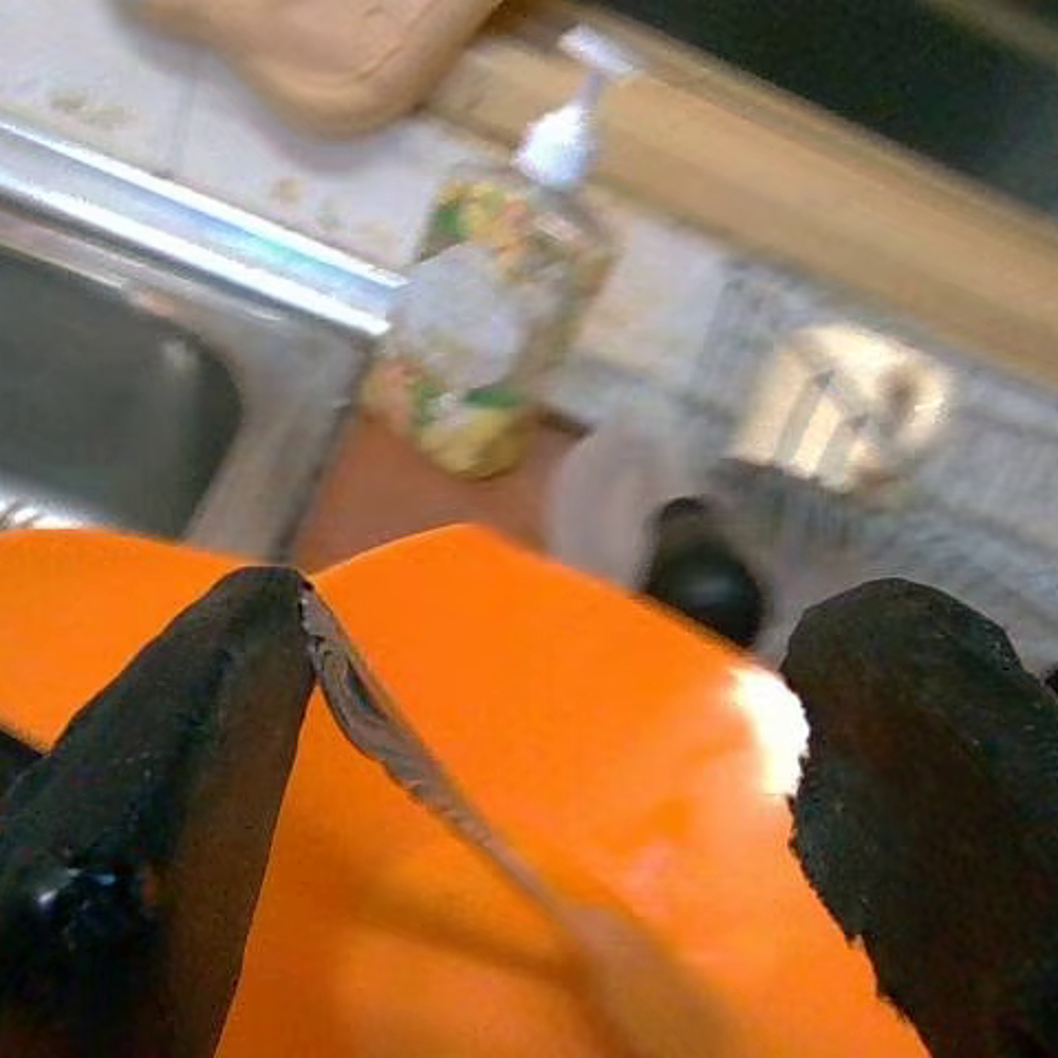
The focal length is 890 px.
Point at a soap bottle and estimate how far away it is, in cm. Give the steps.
Position in the image: (508, 274)
Edges: (421, 450), (613, 44)
Apparent span = √((613 - 421)² + (450 - 44)²) = 449 px
Physical span ≈ 18.7 cm
Depth = focal length · physical span / apparent span = 890 · 18.7 / 449 = 37.1 cm
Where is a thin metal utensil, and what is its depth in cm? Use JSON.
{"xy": [646, 997], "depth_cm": 20.8}
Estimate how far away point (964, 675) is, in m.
0.076
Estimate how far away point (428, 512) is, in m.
0.382
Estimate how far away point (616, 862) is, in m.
0.230
